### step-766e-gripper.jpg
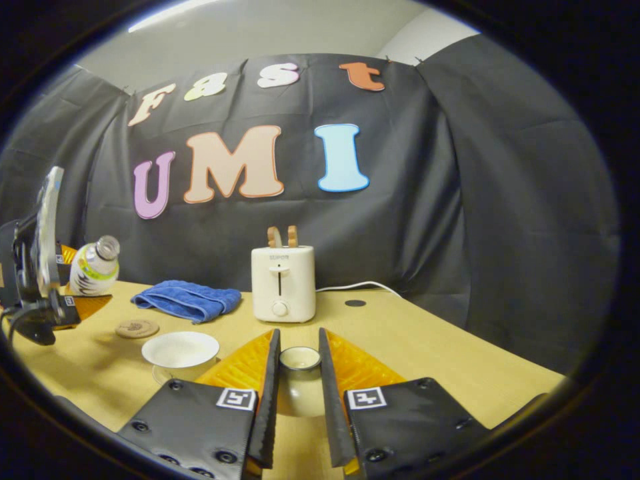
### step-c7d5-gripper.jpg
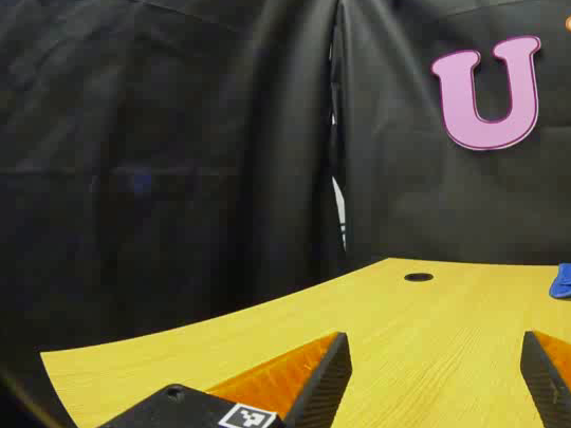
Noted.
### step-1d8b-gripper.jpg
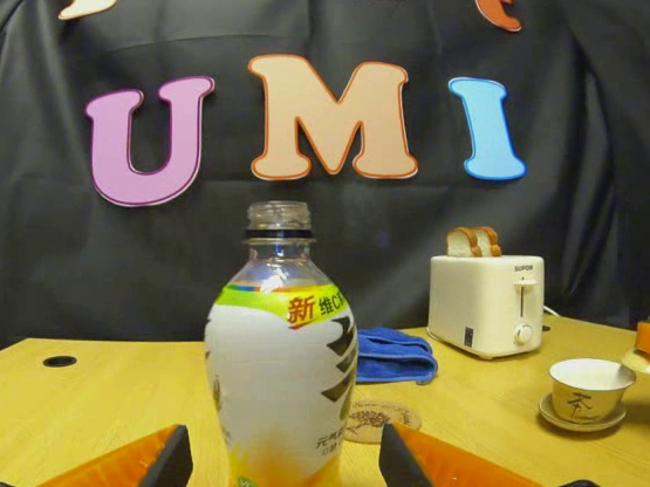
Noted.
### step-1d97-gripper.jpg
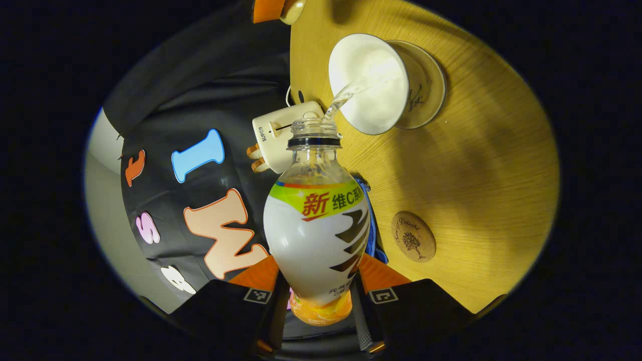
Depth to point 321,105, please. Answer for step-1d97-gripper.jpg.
34.5 centimetres.

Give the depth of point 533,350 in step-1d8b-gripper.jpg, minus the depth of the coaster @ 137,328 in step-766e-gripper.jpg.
25.2 centimetres.

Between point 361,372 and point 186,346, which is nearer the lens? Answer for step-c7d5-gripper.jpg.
Point 361,372.

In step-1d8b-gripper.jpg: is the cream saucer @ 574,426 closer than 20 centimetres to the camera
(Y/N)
N.

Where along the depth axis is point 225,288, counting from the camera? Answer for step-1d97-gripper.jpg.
6.1 centimetres.

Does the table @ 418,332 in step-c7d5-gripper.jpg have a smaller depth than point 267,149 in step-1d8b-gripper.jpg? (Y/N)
Y.

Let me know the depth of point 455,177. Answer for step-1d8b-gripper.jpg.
78.4 centimetres.

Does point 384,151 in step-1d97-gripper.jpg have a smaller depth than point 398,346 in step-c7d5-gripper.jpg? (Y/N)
Y.

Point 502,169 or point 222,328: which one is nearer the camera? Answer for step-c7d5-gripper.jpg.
Point 222,328.

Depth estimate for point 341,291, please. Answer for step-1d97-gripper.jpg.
8.8 centimetres.

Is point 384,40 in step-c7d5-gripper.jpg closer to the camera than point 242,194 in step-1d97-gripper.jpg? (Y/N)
N.

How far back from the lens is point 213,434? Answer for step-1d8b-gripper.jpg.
30.5 centimetres.

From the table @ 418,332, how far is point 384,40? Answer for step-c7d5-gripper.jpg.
81.9 centimetres.

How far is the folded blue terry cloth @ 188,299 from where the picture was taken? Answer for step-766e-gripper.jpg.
39.8 centimetres.

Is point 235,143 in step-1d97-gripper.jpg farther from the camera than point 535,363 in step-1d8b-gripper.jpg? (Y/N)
Y.

